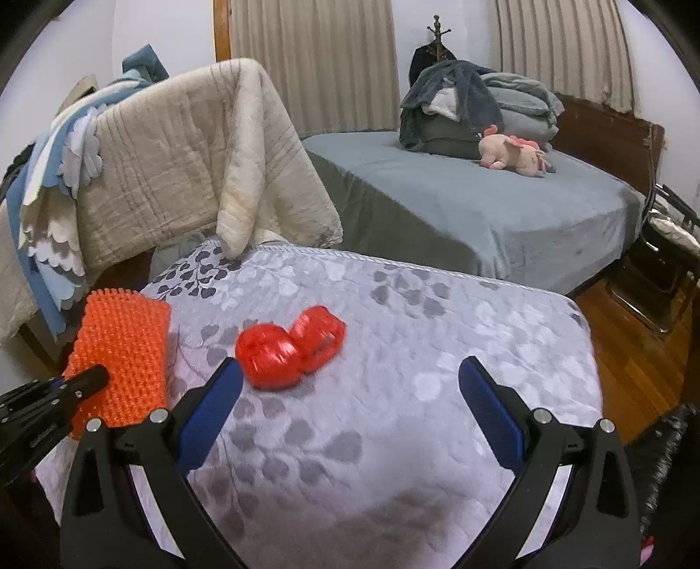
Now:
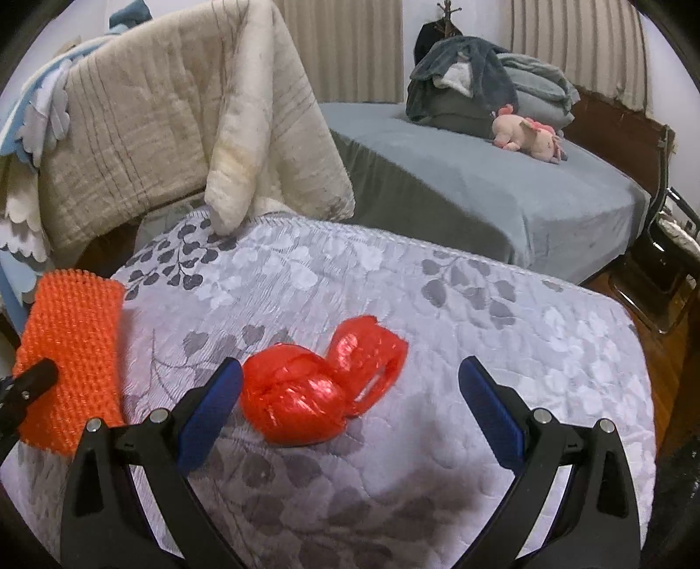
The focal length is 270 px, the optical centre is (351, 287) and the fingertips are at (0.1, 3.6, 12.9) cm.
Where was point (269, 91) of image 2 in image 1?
[261, 146]
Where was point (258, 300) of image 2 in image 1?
[255, 303]
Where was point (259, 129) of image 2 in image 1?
[254, 178]
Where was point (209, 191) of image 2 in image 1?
[219, 225]
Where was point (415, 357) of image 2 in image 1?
[359, 337]
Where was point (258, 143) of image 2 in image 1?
[254, 189]
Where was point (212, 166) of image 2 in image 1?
[221, 207]
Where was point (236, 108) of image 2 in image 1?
[236, 162]
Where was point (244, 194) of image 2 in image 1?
[245, 228]
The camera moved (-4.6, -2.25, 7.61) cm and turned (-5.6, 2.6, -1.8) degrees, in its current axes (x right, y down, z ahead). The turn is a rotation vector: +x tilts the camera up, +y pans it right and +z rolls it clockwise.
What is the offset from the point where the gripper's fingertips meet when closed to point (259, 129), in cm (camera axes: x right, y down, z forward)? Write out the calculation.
Match in image 1: (254, 178)
Lens distortion: too large to triangulate
Depth: about 21.8 cm
Right of the camera: about -8.9 cm
Down from the camera: about -15.3 cm
Offset = (right, down, depth) - fingertips = (-8.9, -15.3, 21.8) - (0.1, 3.6, 12.9) = (-9.0, -18.9, 8.9) cm
Would the fingertips close on that exact spot? no
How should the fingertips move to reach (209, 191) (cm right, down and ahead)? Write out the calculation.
Match in image 1: (219, 225)
Lens distortion: too large to triangulate
Depth: about 21.8 cm
Right of the camera: about -13.4 cm
Down from the camera: about -9.1 cm
Offset = (right, down, depth) - fingertips = (-13.4, -9.1, 21.8) - (0.1, 3.6, 12.9) = (-13.5, -12.7, 8.9) cm
Would the fingertips close on that exact spot? no
